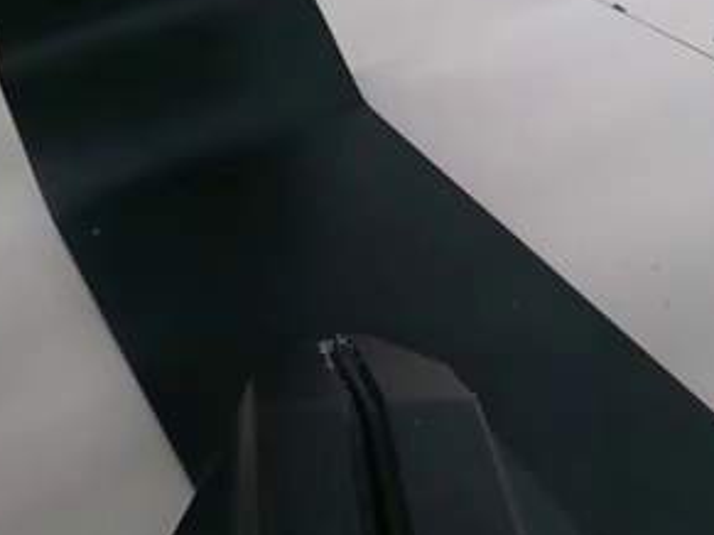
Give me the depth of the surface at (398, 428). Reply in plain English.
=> 0.072 m from the camera.
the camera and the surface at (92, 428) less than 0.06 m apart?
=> No.
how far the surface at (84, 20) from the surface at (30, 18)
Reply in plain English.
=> Somewhere around 0.008 m.
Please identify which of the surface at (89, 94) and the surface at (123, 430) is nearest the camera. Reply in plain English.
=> That would be the surface at (123, 430).
